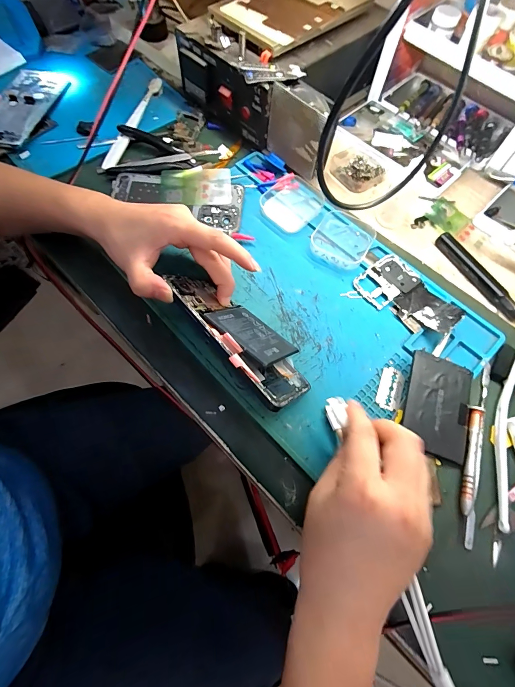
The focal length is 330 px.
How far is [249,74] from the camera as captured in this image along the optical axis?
0.37 meters

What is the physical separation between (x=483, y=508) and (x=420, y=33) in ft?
1.81

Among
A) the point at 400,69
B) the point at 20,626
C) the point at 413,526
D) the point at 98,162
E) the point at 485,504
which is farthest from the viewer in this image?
the point at 400,69

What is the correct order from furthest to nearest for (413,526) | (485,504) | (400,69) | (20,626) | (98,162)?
(400,69) > (98,162) > (20,626) > (485,504) > (413,526)

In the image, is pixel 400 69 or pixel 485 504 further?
pixel 400 69

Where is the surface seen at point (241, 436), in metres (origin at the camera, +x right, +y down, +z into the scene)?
(-0.014, 0.085, 0.300)

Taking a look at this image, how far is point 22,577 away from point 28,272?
1.16 m

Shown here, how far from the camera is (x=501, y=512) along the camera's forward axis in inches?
10.74

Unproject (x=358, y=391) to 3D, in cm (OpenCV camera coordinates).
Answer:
(9.8, 4.7, 31.7)

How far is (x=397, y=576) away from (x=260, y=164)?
455 mm

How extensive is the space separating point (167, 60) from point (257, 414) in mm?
579

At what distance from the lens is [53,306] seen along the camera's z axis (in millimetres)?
1183

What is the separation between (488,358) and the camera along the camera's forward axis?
0.33 metres

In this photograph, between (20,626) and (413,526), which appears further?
(20,626)

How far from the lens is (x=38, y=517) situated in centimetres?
39.3

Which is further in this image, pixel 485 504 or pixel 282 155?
pixel 282 155

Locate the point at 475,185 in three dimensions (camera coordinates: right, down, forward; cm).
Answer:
(29.7, -21.6, 44.8)

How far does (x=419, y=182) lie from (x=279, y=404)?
1.177ft

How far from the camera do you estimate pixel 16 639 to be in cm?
33.7

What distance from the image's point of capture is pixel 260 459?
292 mm

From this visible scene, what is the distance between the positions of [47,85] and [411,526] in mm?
697

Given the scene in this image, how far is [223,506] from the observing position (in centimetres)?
93.1

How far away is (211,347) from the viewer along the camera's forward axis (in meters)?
0.33
